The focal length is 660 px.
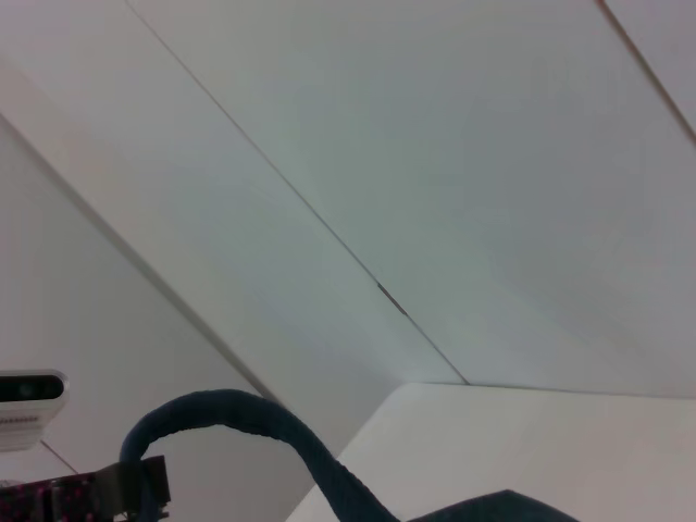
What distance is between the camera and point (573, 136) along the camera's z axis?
0.380m

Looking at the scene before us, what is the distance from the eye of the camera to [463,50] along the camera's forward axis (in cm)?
38.7

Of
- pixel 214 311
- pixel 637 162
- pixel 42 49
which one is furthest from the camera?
pixel 214 311

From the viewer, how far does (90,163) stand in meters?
1.073

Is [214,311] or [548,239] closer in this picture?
[548,239]

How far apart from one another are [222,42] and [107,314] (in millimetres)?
955

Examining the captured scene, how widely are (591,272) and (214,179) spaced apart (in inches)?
17.62

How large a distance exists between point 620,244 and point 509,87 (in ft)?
0.399

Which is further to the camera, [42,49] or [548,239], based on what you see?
[42,49]

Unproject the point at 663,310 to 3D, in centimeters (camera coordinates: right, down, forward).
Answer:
(20.0, 3.1, 43.1)

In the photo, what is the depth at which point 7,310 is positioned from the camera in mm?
1307

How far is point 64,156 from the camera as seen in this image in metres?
1.163

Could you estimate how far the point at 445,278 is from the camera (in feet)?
1.886

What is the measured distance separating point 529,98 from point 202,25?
11.47 inches

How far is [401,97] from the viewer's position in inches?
17.60

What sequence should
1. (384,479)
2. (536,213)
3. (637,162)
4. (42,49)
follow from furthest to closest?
(42,49) → (384,479) → (536,213) → (637,162)

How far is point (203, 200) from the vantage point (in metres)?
0.820

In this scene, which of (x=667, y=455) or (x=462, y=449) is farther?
(x=462, y=449)

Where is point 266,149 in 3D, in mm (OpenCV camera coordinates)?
(-83, -107, 618)

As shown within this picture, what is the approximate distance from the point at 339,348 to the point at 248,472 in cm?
71.7

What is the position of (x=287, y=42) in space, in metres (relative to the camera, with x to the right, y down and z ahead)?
(-0.050, -0.162, 0.485)

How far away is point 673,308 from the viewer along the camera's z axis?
424 mm

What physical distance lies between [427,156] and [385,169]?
0.053 m
